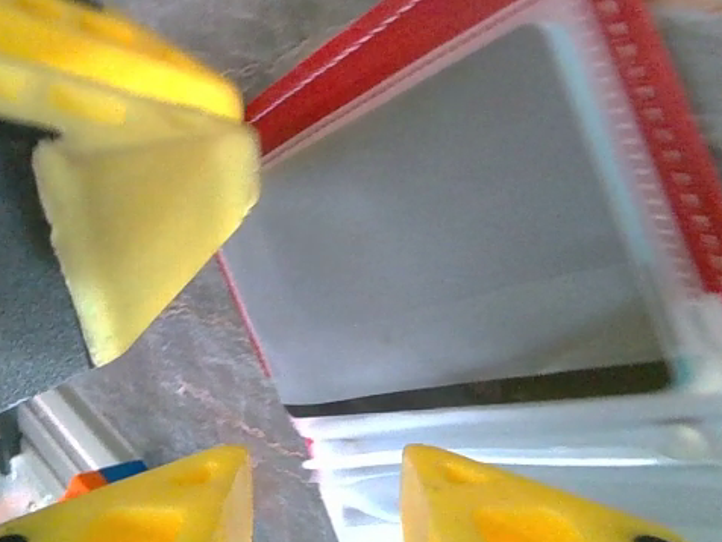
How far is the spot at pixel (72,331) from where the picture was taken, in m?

Roughly 0.080 meters from the viewpoint.

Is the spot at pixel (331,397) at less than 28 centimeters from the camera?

Yes

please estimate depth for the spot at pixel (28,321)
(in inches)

It's 3.0 inches away.

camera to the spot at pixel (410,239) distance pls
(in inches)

About 4.1 inches.

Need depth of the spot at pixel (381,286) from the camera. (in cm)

Close to 11.1 centimeters.

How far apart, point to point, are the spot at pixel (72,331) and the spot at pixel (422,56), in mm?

approx 67 millimeters

